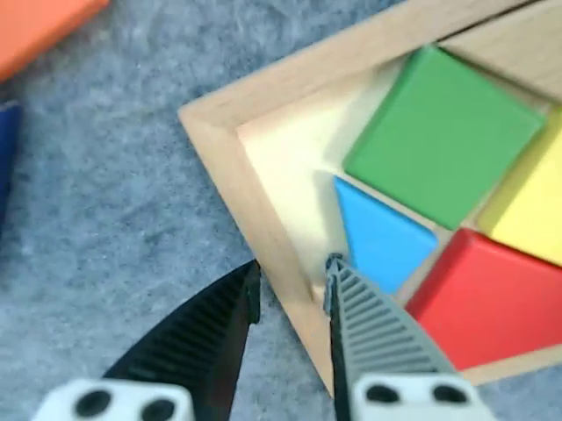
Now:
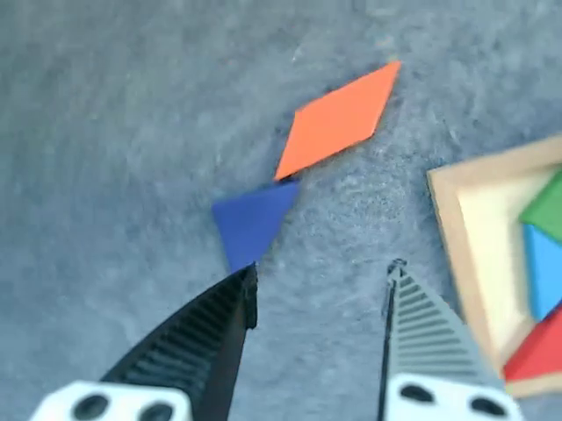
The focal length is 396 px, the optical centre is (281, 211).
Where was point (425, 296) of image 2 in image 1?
on the gripper
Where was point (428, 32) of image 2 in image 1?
out of view
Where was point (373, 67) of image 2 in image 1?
out of view
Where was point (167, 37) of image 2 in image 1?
out of view
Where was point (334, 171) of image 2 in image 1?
[69, 81]
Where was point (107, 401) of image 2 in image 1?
on the gripper
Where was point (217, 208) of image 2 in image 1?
out of view
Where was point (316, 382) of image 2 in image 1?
hidden
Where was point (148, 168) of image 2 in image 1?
out of view
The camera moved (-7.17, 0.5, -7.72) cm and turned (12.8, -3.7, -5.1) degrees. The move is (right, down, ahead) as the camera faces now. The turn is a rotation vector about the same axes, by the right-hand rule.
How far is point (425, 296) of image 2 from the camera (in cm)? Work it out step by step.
In image 1: it moves with the camera, so can't triangulate
Depth by eye ~ 10.4 cm
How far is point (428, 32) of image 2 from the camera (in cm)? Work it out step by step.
In image 1: out of view, so can't triangulate
Depth by eye ~ 17.4 cm
